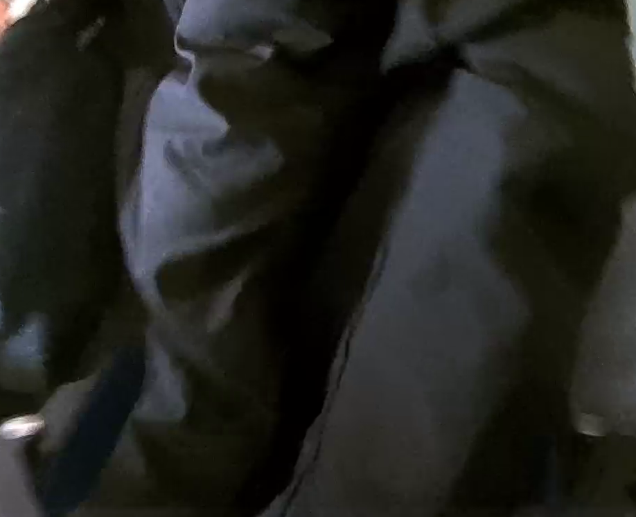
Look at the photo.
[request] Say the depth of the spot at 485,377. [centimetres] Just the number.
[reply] 7.8
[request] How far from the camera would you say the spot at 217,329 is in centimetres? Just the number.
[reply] 11.0
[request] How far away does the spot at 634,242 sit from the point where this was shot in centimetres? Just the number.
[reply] 7.7
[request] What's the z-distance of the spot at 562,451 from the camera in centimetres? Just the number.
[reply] 7.0
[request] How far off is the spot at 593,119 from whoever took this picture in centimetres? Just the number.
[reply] 7.5
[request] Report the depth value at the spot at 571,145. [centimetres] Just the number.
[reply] 7.6
